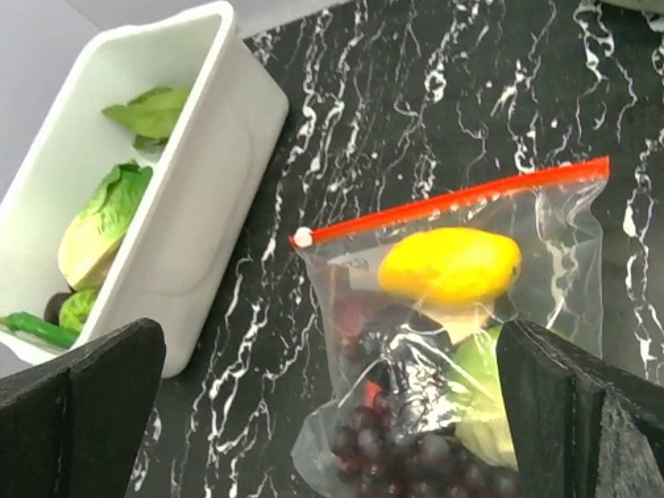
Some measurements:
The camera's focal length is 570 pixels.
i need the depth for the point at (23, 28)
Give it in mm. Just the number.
864
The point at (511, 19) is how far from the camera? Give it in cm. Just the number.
58.0
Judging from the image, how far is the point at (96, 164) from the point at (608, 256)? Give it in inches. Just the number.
26.2
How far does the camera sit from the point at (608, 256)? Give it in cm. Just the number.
42.3
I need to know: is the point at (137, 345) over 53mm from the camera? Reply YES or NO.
YES.
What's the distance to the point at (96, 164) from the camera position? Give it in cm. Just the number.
80.3
